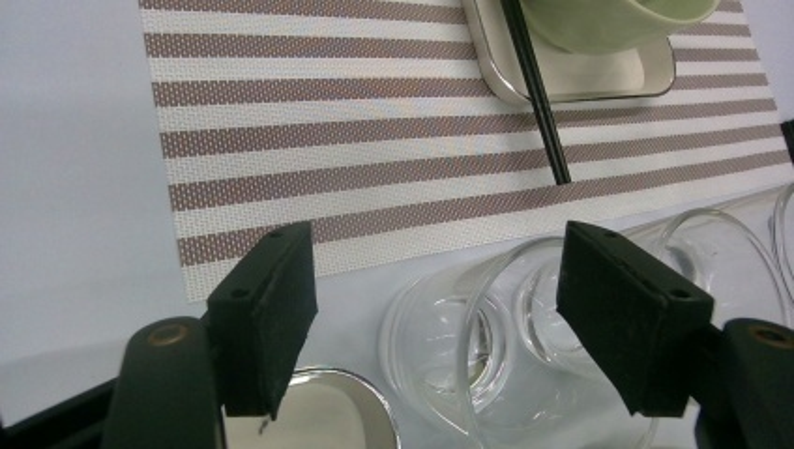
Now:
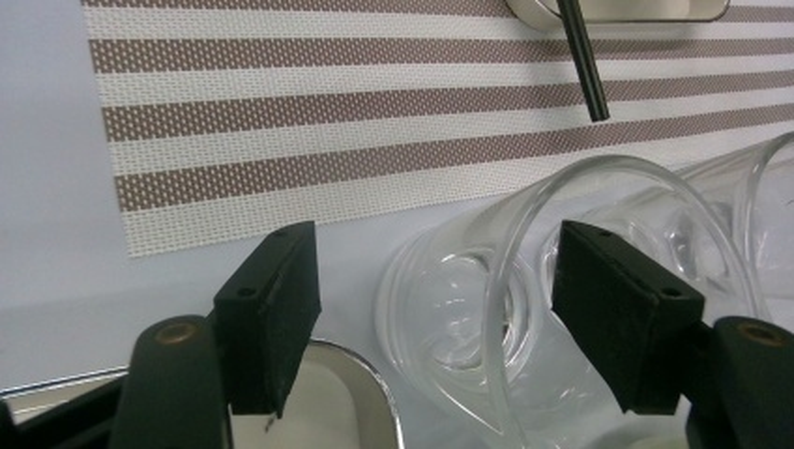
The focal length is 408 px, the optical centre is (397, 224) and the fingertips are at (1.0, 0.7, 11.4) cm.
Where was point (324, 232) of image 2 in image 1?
[338, 281]
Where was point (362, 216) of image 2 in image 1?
[367, 266]
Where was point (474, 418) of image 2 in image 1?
[460, 433]
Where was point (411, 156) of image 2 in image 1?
[408, 215]
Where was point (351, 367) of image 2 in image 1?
[360, 390]
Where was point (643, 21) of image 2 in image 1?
[601, 98]
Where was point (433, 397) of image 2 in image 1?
[427, 416]
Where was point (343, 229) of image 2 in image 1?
[353, 277]
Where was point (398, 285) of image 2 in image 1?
[398, 322]
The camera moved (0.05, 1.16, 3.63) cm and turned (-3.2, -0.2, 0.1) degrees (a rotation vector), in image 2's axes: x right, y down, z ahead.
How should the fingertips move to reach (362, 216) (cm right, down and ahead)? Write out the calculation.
Same point in image 1: (367, 266)
Lens distortion: small
Without the rotation = (367, 266) rotated by (3.2, 0.2, -0.1) degrees = (369, 243)
Parallax in y = 243 - 216 = 27 px
Pixels from centre = 243 - 224 = 19 px
Depth = (focal length · move down - pixels from centre · move ahead) / parallax = (408 · 1.16 - 19 · 3.63) / 27 = (473.28 - 68.97) / 27 = 404.31 / 27 = 15.0 cm
Right of the camera = (x - centre x) · depth / focal length = (362 - 397) · 15.0 / 408 = -1.3 cm
Down from the camera = (y - centre y) · depth / focal length = (216 - 224) · 15.0 / 408 = -0.3 cm
From the fingertips = (right, down, depth) - fingertips = (-1.3, -0.3, 15.0) - (1.0, 0.7, 11.4) = (-2.3, -1.0, 3.6) cm
Between the fingers? no
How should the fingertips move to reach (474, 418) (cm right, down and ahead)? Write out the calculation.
Same point in image 1: (460, 433)
Lens distortion: small
Without the rotation = (460, 433) rotated by (3.2, 0.2, -0.1) degrees = (460, 405)
Parallax in x = 460 - 474 = -14 px
Pixels from centre = 460 - 397 = 63 px
Depth = (focal length · move right - pixels from centre · move ahead) / parallax = (408 · 0.05 - 63 · 3.63) / (-14) = (20.4 - 228.69) / (-14) = -208.29 / (-14) = 14.9 cm
Right of the camera = (x - centre x) · depth / focal length = (474 - 397) · 14.9 / 408 = 2.8 cm
Down from the camera = (y - centre y) · depth / focal length = (418 - 224) · 14.9 / 408 = 7.1 cm
From the fingertips = (right, down, depth) - fingertips = (2.8, 7.1, 14.9) - (1.0, 0.7, 11.4) = (1.8, 6.4, 3.5) cm
Between the fingers? no
